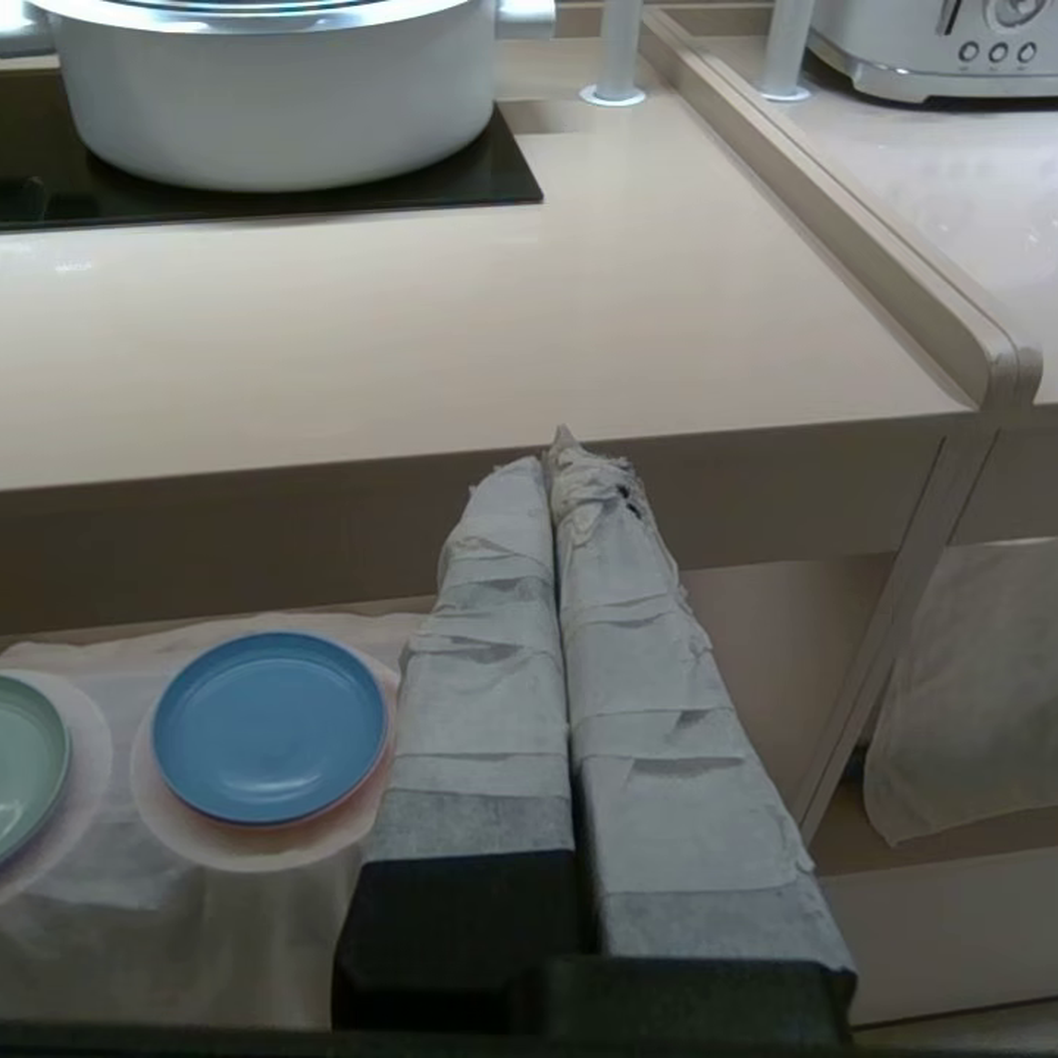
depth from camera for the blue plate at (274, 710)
The camera is 83.2 cm from the blue plate at (274, 710).

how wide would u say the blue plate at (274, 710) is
The blue plate at (274, 710): about 19.1 cm.

